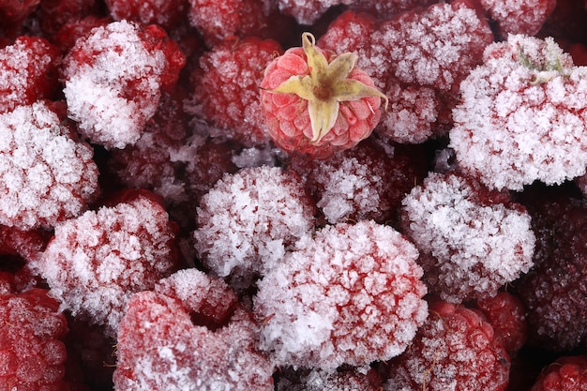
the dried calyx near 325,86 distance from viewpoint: 15 cm
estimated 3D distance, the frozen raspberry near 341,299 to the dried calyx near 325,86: 3 cm
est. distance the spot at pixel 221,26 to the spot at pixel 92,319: 5 cm
